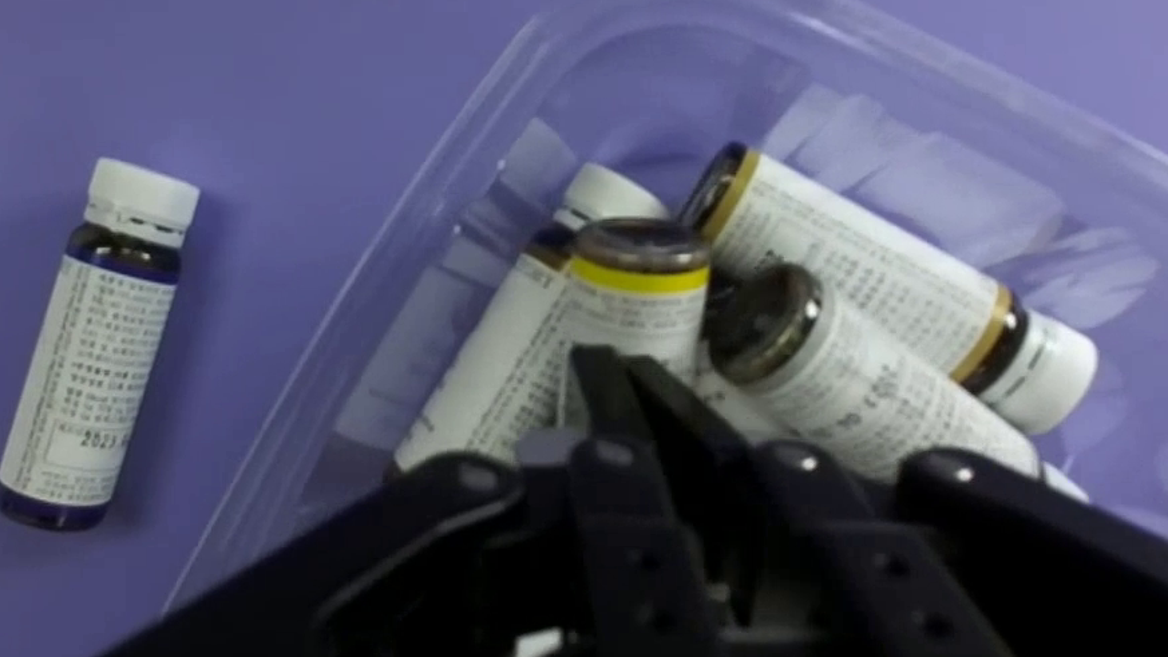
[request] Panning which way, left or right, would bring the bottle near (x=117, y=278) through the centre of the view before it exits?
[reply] left
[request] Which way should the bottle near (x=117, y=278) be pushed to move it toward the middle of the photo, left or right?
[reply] right
